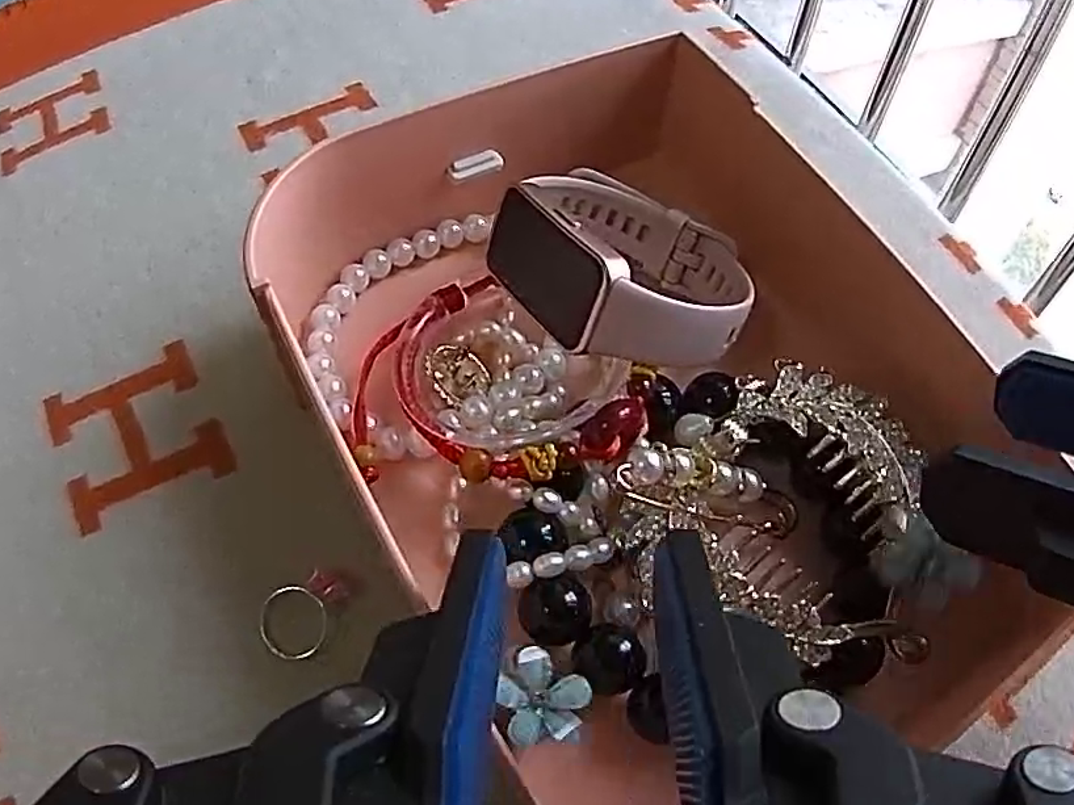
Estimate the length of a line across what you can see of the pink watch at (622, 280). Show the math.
True size ≈ 6.1 cm
Edge pixels: (496, 219), (736, 335)
Size in the image = √((736 - 496)² + (335 - 219)²) = 267 px
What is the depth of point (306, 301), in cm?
19.7
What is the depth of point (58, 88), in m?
0.26
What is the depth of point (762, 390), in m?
0.18
